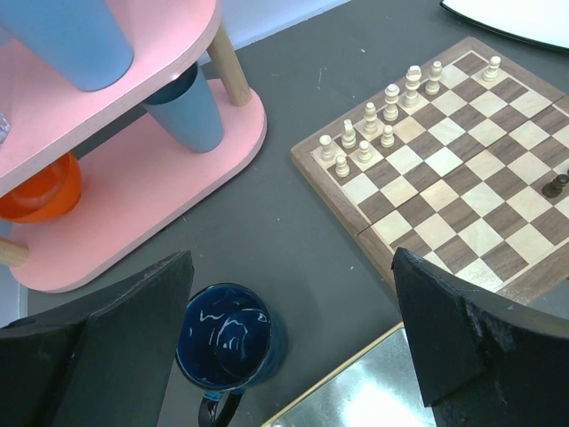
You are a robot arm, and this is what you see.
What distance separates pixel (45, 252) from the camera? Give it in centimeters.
44.3 centimeters.
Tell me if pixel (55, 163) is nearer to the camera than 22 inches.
Yes.
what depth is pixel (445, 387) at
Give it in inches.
3.8 inches.
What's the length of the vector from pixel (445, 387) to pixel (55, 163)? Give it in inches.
19.7 inches.
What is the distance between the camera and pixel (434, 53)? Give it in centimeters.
48.3 centimeters.
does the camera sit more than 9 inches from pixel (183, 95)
Yes.
